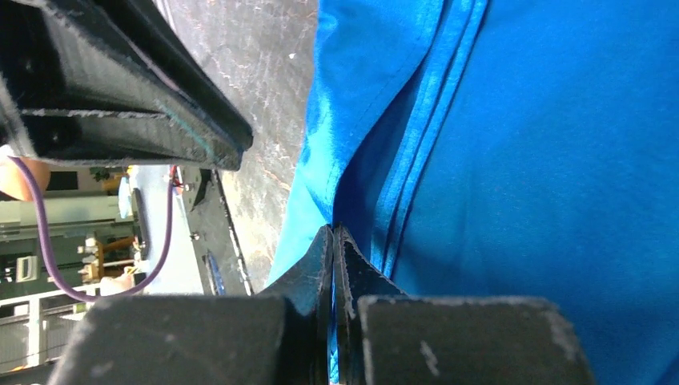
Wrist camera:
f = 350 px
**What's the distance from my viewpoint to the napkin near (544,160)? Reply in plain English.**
Looking through the camera, the napkin near (544,160) is about 9.7 cm away.

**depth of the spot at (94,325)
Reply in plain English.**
The spot at (94,325) is at a depth of 3.3 cm.

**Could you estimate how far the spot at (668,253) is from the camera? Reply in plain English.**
The spot at (668,253) lies at roughly 7.8 cm from the camera.

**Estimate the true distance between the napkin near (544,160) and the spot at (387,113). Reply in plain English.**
Measured in 3D, the distance from the napkin near (544,160) to the spot at (387,113) is 5.7 cm.

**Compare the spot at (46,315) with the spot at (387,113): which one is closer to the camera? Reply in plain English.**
Comparing the spot at (46,315) and the spot at (387,113), the smaller distance from the camera belongs to the spot at (387,113).

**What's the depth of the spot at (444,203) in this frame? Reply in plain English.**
The image puts the spot at (444,203) at a depth of 12.0 cm.

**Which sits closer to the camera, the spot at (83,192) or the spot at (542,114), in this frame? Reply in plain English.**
In the comparison between the spot at (83,192) and the spot at (542,114), the closer to the camera is the spot at (542,114).

